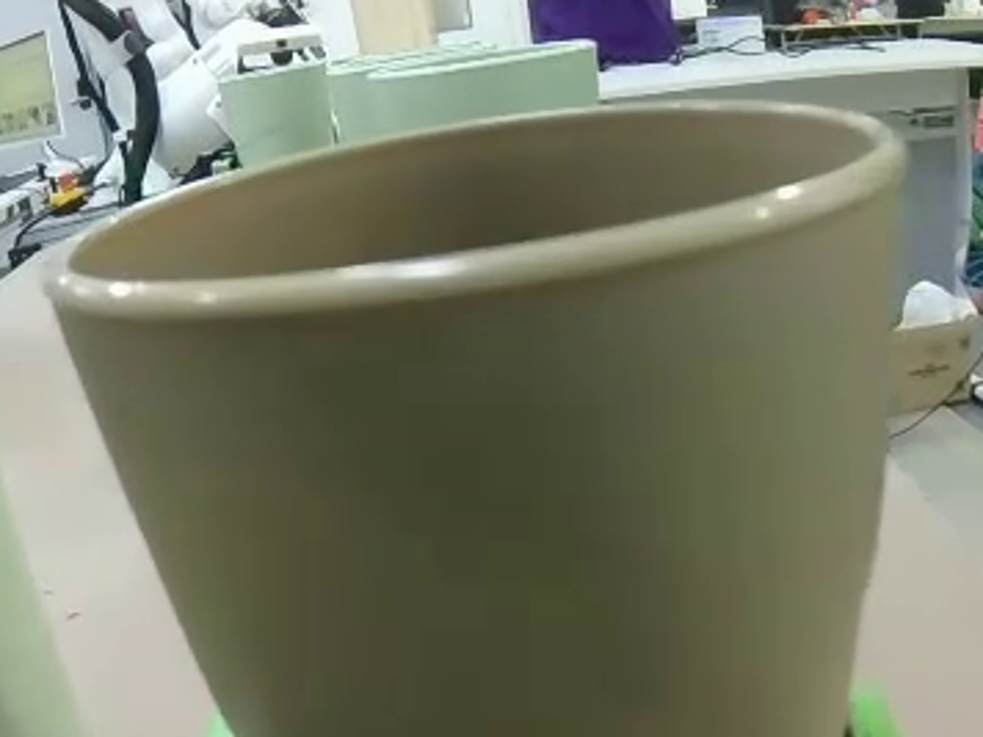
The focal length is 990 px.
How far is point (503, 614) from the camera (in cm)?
6.8
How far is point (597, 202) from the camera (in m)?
0.119
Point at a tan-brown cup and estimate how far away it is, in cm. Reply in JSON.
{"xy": [495, 423], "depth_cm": 6.0}
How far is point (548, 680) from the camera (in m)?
0.071
